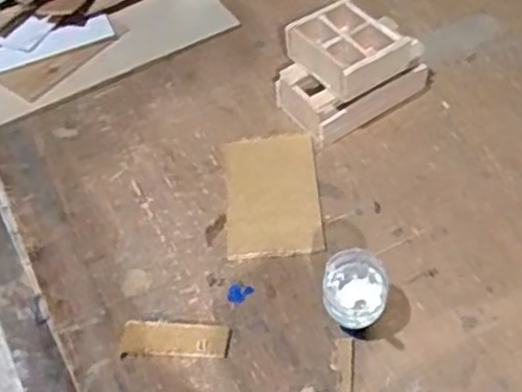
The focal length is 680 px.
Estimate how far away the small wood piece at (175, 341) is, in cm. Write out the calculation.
Endpoints: (120, 337), (230, 340)
True size ≈ 11.9 cm
Size in pixels = √((230 − 120)² + (340 − 337)²) = 110 px
Depth = focal length × true size / size in pixels = 680 × 11.9 / 110 = 73.6 cm
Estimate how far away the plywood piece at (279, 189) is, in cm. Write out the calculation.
Endpoints: (273, 135), (273, 256)
True size ≈ 15.1 cm
Size in pixels = 256 − 135 = 121 px
Depth = focal length × true size / size in pixels = 680 × 15.1 / 121 = 84.9 cm
